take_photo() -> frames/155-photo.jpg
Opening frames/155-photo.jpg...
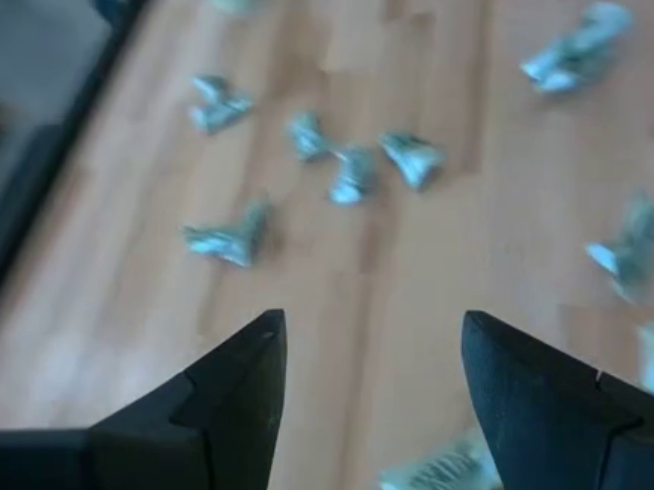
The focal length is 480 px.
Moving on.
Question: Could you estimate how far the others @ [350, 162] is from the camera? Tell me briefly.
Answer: Roughly 309 millimetres from the viewpoint.

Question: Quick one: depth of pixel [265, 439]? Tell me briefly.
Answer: 85 millimetres.

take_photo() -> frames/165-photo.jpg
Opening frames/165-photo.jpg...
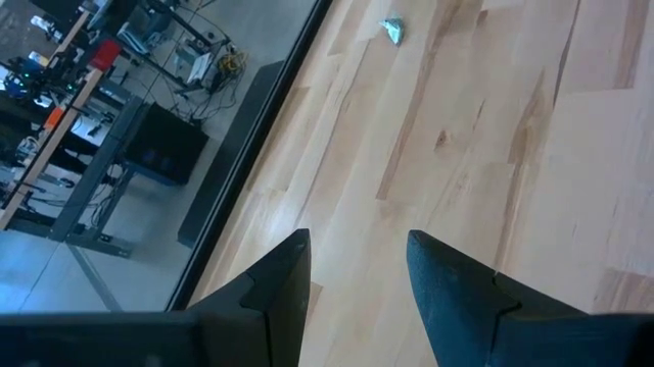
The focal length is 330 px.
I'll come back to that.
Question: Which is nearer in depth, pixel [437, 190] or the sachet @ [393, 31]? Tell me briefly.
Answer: Should be pixel [437, 190].

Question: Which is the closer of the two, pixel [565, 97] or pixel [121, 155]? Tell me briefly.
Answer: The closer one is pixel [565, 97].

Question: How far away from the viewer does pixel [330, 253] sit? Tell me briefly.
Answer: Somewhere near 326 millimetres.

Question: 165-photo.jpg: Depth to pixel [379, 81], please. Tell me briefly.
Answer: The depth is 392 millimetres.

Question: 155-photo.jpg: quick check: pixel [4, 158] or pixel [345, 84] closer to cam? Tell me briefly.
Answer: Pixel [345, 84] is closer to the camera.

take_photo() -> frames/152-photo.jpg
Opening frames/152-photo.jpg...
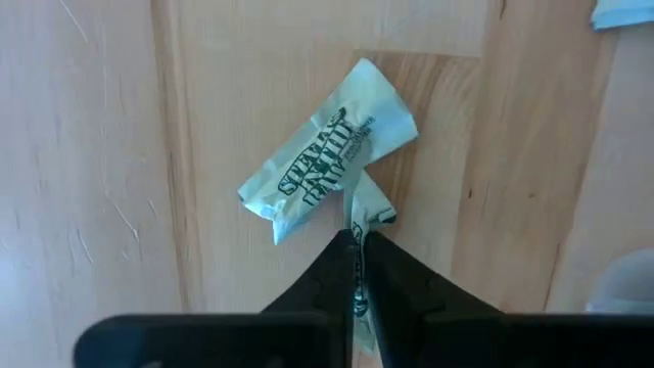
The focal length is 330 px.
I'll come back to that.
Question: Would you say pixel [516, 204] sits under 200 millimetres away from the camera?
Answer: Yes.

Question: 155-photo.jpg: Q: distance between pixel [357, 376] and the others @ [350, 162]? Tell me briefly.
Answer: Somewhere around 133 millimetres.

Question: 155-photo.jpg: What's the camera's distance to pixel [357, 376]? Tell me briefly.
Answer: 257 millimetres from the camera.

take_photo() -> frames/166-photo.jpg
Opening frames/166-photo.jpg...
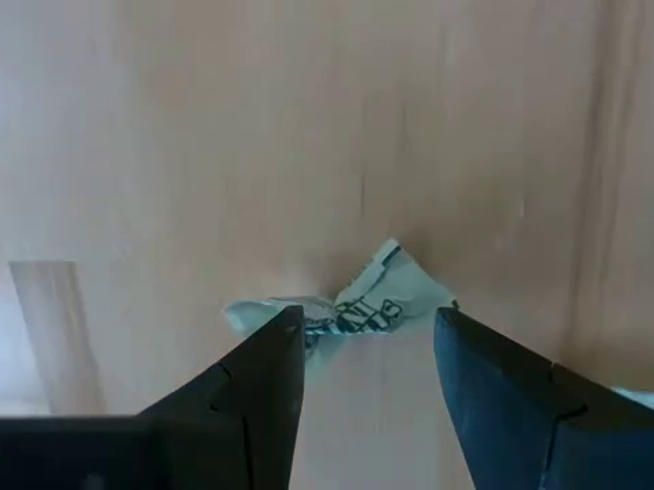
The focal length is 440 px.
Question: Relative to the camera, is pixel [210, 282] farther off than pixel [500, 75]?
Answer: Yes.

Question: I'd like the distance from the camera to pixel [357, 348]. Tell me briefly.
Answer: 126 millimetres.

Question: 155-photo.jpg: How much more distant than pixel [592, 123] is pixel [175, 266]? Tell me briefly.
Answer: By about 84 millimetres.

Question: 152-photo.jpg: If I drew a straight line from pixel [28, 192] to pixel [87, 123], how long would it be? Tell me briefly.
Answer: The distance is about 33 millimetres.

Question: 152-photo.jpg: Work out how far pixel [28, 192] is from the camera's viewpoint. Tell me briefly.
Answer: I'd say 109 millimetres.

